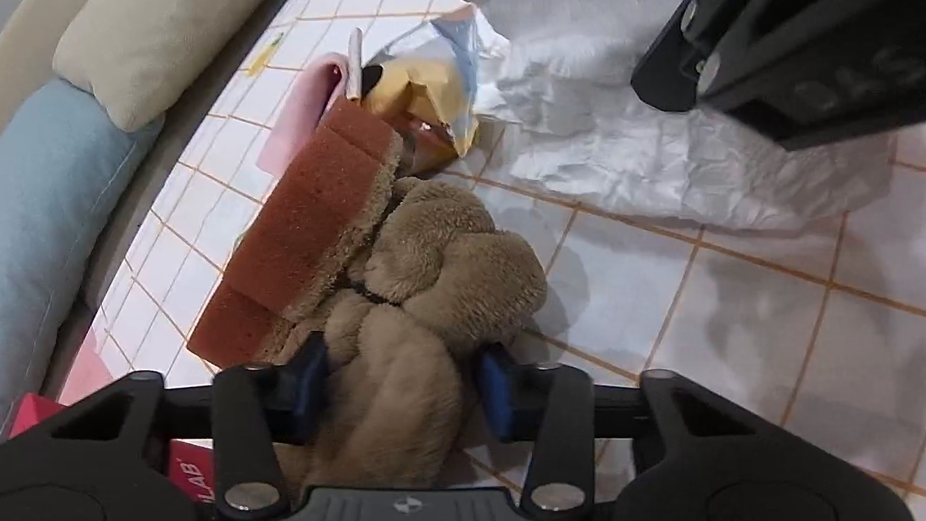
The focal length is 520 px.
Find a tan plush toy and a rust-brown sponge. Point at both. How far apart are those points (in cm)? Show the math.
Tan plush toy: at (433, 272), depth ≈ 14.1 cm
Rust-brown sponge: at (313, 221), depth ≈ 15.8 cm
Offset across the image ≈ 3.8 cm
Depth offset = 15.8 - 14.1 = 1.7 cm
Distance = √(offset across the image² + depth offset²) = √(3.8² + 1.7²) = 4.2 cm
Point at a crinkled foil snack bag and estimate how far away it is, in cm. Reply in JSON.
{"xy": [439, 83], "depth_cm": 19.8}
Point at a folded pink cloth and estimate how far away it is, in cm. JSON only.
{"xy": [299, 118], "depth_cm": 22.9}
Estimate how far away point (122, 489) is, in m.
0.055
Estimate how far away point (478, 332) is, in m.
0.132
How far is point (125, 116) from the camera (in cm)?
42.7
